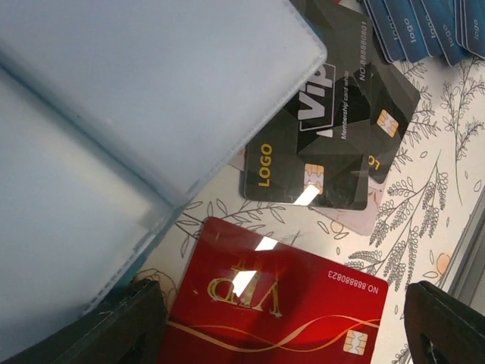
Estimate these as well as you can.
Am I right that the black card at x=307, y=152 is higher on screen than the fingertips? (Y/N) Y.
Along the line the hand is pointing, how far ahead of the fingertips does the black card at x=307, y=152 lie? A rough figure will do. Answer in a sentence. The approach-axis offset between the TCP and the black card at x=307, y=152 is 0.05 m.
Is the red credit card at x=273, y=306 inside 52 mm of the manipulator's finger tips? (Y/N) Y.
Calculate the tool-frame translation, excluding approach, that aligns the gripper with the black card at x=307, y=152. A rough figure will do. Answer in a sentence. Aligning the claw with the black card at x=307, y=152 in the gripper's own frame takes 0.01 m right and 0.03 m up.
